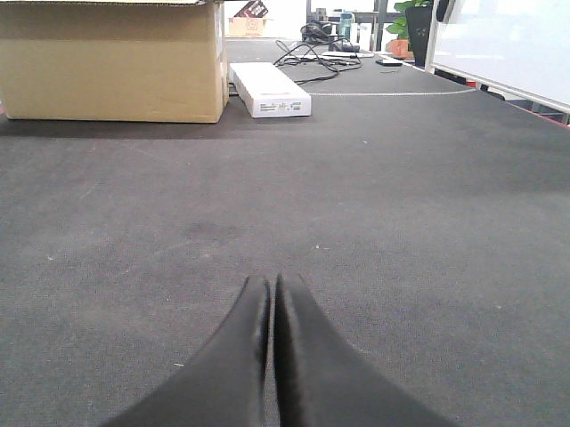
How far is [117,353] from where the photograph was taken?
340 mm

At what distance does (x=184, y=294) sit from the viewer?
1.336ft

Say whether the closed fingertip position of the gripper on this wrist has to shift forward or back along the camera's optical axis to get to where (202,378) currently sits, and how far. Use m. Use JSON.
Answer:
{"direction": "back", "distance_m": 0.050}

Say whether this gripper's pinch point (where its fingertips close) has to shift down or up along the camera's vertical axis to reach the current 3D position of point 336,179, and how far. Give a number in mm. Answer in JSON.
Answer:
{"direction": "up", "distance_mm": 53}

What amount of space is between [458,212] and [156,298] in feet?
1.290

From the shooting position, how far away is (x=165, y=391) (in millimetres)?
67

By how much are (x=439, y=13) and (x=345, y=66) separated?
39.8cm

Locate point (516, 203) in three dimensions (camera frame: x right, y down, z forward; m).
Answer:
(0.326, 0.013, 0.605)

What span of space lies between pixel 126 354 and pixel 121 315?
49 mm

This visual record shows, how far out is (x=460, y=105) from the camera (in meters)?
1.168

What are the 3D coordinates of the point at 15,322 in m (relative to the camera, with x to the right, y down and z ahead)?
(-0.218, 0.108, 0.371)

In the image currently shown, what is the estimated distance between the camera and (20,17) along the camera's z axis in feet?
2.787

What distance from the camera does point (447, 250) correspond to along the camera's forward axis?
1.598 ft

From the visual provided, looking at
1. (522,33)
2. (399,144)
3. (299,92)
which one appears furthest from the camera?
(522,33)

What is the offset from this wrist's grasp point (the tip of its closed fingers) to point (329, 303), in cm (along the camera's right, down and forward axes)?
(4.8, 6.9, 27.8)

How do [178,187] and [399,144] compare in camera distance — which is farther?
[399,144]

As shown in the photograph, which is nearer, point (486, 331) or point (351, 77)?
point (486, 331)

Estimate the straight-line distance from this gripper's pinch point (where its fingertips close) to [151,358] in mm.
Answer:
253

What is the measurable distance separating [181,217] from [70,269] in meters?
0.147

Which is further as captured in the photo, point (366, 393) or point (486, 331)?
point (486, 331)

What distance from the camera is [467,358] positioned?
1.112 ft

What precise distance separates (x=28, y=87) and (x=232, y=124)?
427 mm

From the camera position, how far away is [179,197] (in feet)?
1.996

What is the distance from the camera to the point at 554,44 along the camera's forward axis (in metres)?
1.058

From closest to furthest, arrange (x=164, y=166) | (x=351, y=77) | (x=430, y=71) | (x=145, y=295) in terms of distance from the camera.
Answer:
(x=145, y=295)
(x=164, y=166)
(x=351, y=77)
(x=430, y=71)

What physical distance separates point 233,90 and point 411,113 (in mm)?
520

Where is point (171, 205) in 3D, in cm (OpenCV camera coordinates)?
(-13.9, 1.5, 58.6)
